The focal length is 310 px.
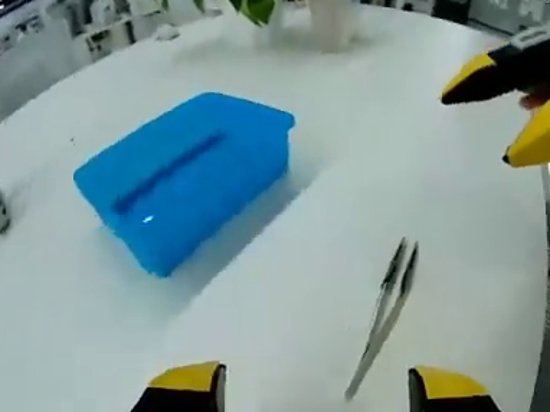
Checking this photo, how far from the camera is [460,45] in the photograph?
2.351ft

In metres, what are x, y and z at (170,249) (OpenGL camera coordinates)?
(-0.072, -0.029, -0.198)

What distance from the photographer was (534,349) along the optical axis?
13.3 centimetres

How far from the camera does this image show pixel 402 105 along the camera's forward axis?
376mm

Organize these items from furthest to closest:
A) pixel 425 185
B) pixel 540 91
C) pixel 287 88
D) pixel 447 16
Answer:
pixel 447 16, pixel 287 88, pixel 425 185, pixel 540 91

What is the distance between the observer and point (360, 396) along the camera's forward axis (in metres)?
0.14

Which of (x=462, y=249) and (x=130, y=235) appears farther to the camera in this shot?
(x=462, y=249)

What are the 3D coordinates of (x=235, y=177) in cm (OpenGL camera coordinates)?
(-3.0, 2.1, -22.5)

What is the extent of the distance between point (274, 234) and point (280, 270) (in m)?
0.03

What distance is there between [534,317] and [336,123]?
0.29 m

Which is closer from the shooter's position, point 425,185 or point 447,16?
point 425,185

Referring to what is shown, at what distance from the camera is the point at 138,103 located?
0.44 meters

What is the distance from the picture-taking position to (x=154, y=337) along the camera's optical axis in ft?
0.57

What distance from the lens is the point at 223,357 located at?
16.4 cm

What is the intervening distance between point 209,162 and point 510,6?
5515mm

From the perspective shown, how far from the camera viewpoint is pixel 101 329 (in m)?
0.18

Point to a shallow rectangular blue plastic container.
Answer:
(189,185)

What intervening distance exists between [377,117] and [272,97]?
14.6 cm
